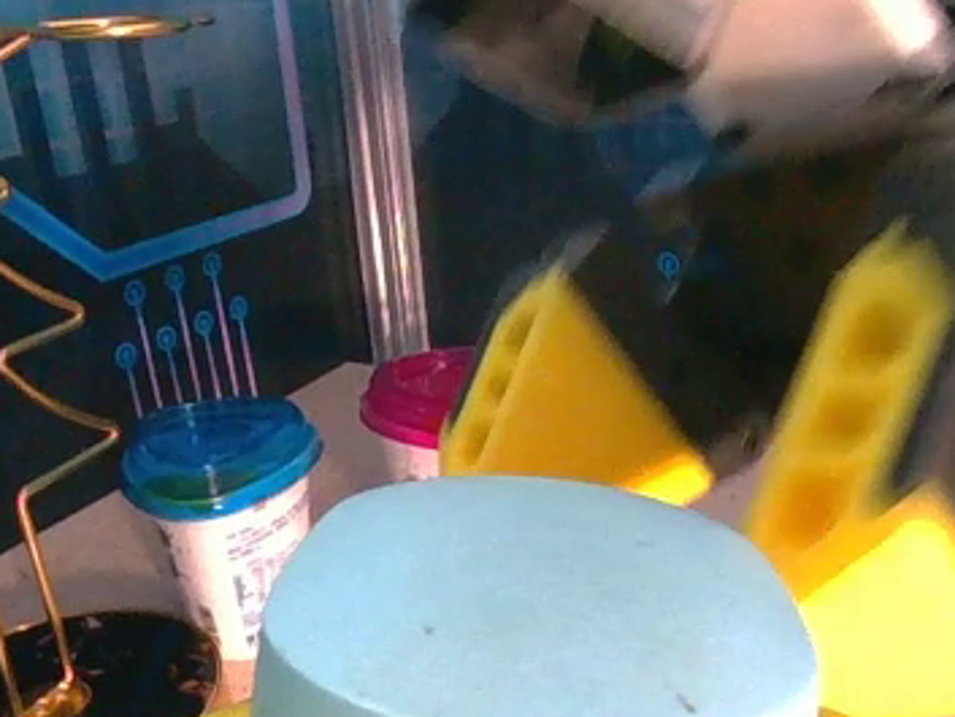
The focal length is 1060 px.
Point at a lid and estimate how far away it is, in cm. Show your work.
Location: (198, 458)
Opposite edges: (122, 470), (320, 445)
Apparent span = sqrt((320 - 122)^2 + (470 - 445)^2) = 200 px
Physical span: about 9.4 cm
Depth = focal length * physical span / apparent span = 1060 * 9.4 / 200 = 49.8 cm
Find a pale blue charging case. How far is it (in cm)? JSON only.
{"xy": [534, 715], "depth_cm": 6.2}
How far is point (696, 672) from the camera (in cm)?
6.8
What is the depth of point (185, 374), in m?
0.76
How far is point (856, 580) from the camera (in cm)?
11.7
